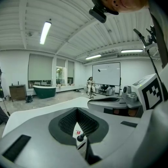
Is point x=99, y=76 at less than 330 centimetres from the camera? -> yes
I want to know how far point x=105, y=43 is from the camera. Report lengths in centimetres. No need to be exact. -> 204
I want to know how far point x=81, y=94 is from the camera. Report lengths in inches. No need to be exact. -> 130
